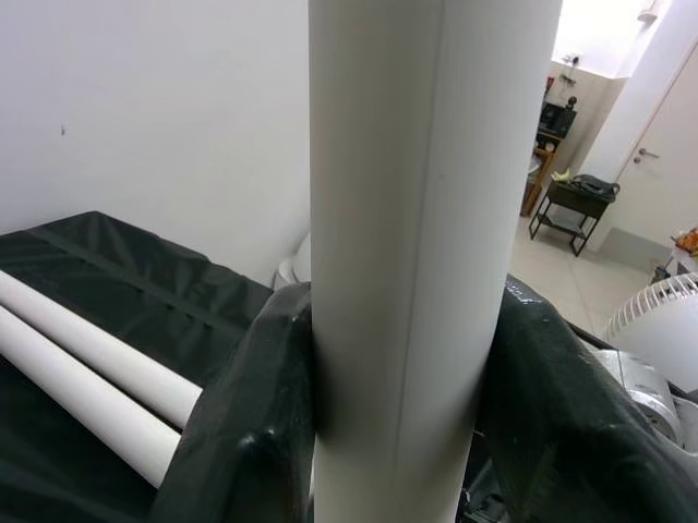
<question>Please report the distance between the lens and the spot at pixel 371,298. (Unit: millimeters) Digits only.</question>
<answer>64</answer>
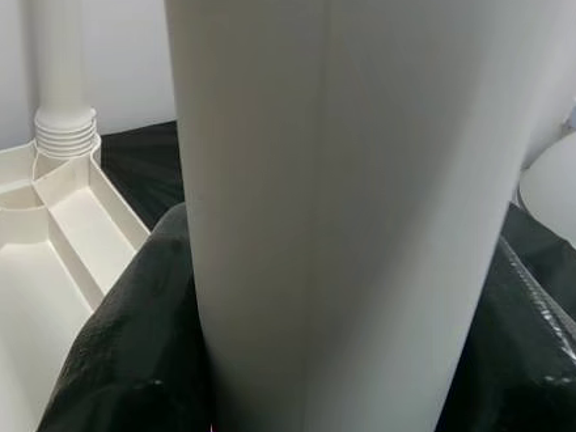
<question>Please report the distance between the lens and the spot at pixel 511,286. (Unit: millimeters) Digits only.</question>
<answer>66</answer>
